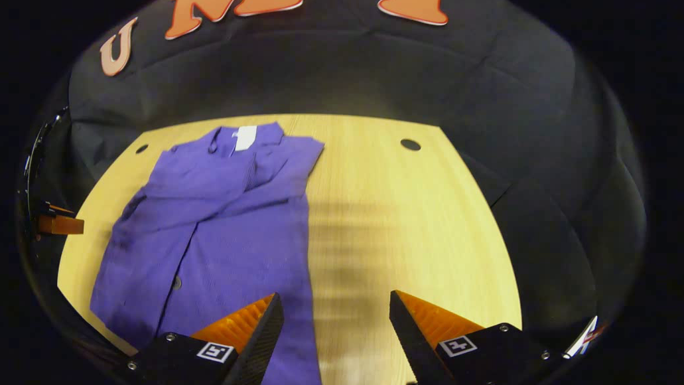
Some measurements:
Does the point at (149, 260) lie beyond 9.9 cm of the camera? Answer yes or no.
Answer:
yes
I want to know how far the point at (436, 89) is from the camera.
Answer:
47.8 cm
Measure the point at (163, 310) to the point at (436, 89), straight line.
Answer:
76.8 cm
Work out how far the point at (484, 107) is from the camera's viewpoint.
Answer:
48.4 cm
